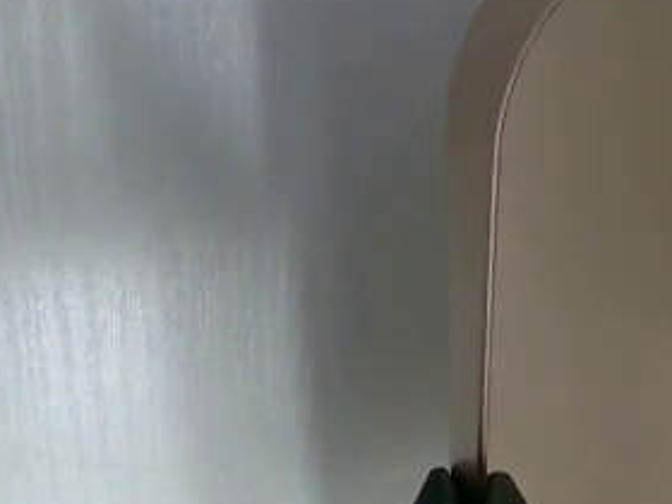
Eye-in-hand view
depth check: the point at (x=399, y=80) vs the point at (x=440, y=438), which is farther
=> The point at (x=440, y=438).
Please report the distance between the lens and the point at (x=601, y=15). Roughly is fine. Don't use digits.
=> Five inches.
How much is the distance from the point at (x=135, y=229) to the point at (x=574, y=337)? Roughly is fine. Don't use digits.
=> Three inches.
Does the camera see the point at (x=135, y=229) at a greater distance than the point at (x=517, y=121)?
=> Yes.
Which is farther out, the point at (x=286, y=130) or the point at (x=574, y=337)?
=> The point at (x=286, y=130).
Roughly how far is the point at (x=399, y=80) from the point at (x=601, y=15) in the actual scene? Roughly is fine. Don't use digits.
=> Two inches.
